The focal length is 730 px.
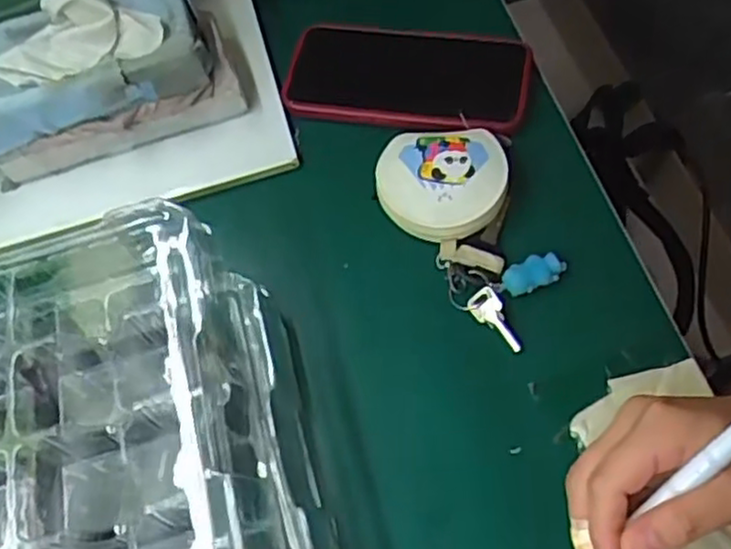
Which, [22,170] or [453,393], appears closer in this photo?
[453,393]

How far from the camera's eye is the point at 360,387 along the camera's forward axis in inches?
16.52

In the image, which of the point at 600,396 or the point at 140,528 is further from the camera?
the point at 600,396

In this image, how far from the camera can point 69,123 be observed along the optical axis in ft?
1.539

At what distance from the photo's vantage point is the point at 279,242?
18.20 inches

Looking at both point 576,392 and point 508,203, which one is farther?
point 508,203

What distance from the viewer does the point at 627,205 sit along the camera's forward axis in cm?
71.1

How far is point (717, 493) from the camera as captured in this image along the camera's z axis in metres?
0.300

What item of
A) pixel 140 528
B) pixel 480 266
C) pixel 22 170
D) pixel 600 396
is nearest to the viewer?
pixel 140 528

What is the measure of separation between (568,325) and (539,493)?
0.095 metres

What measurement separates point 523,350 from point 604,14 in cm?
107.0

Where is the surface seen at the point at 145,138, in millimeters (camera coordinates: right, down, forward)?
(-147, -91, 497)

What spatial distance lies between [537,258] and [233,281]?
0.578 ft

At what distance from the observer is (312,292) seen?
1.453 feet

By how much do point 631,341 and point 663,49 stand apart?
1050 mm

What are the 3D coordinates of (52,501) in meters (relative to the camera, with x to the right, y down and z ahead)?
(-0.135, 0.098, 0.321)

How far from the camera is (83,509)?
0.316 metres

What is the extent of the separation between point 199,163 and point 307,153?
0.088m

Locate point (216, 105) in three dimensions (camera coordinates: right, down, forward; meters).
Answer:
(-0.099, -0.113, 0.491)

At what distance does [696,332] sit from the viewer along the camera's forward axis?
0.633 m

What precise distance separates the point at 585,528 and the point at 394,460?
0.355 feet

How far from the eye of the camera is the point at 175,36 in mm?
458

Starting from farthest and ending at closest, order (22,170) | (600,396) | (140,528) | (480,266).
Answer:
(22,170) → (480,266) → (600,396) → (140,528)
